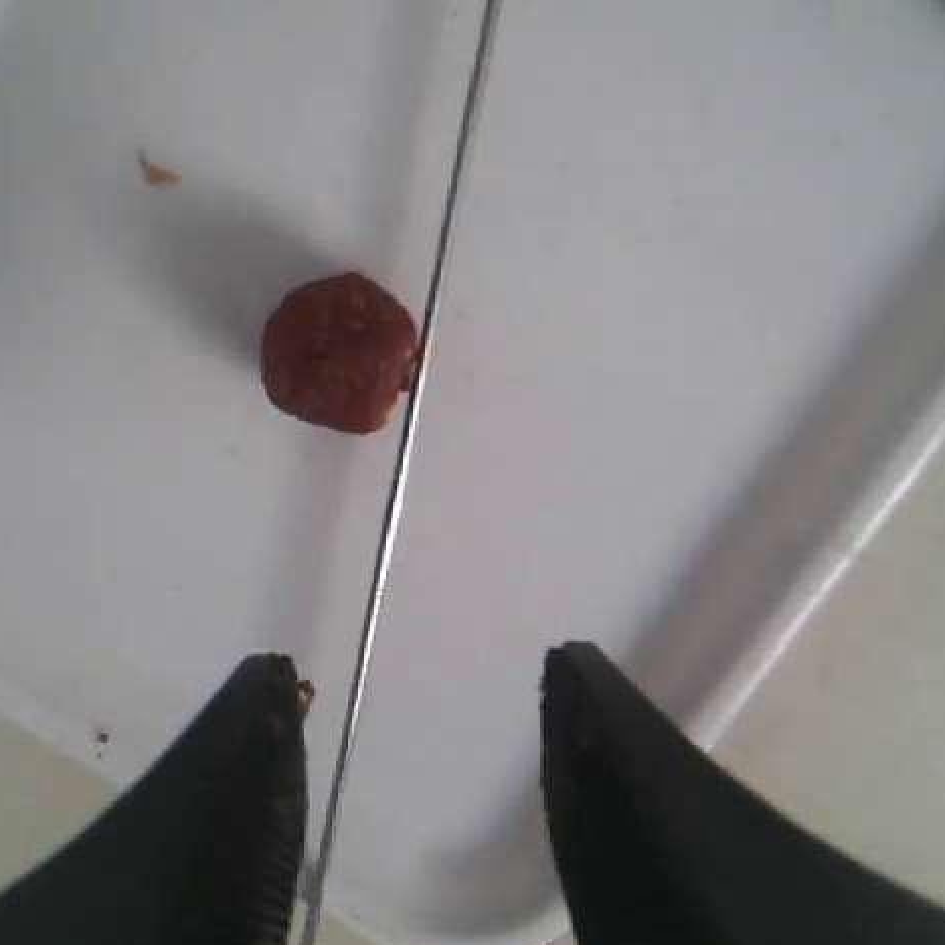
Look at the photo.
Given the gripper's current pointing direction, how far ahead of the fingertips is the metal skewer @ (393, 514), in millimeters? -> 71 millimeters
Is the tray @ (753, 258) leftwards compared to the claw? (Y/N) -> N
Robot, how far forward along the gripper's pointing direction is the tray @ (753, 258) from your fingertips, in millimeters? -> 73 millimeters
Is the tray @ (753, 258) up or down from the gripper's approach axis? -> up
